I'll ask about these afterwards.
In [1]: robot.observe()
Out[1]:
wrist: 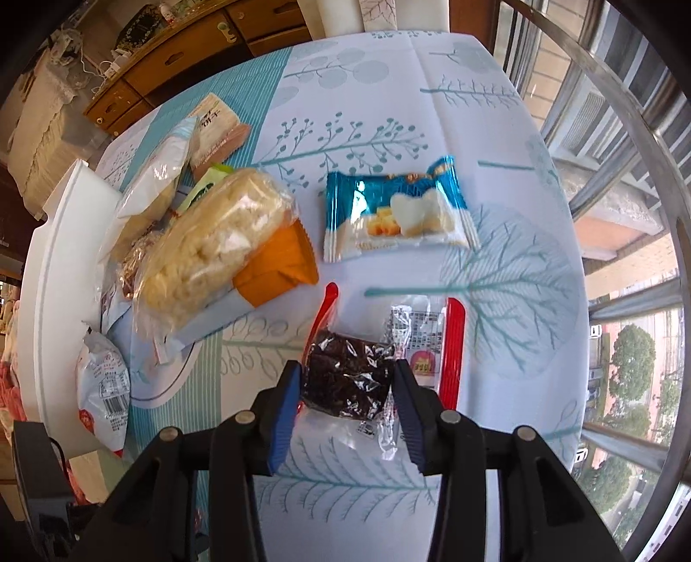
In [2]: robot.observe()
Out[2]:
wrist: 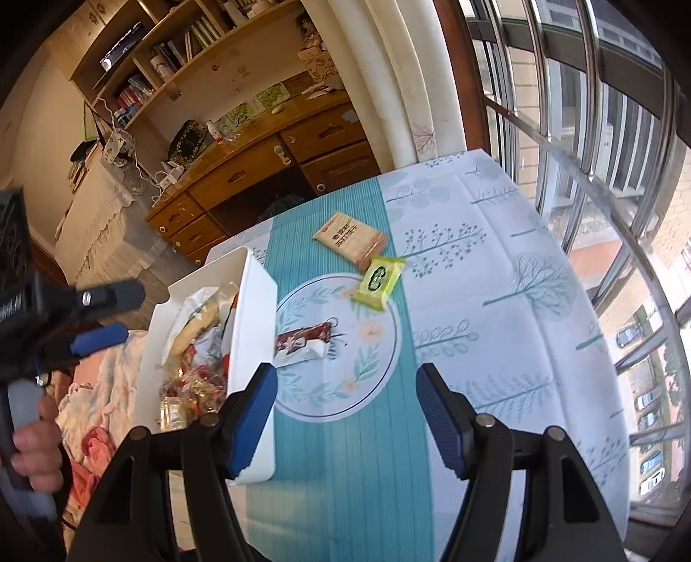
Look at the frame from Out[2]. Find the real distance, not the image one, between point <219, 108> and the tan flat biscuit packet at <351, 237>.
About 133.3 cm.
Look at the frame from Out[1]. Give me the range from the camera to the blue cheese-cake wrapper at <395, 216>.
It's 12.0 cm away.
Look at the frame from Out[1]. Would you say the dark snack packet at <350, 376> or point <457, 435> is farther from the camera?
That would be the dark snack packet at <350, 376>.
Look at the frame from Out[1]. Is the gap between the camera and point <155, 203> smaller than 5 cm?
No.
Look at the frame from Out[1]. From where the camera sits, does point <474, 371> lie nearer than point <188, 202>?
Yes.
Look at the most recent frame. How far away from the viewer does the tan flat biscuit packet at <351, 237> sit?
Estimated at 38.2 cm.
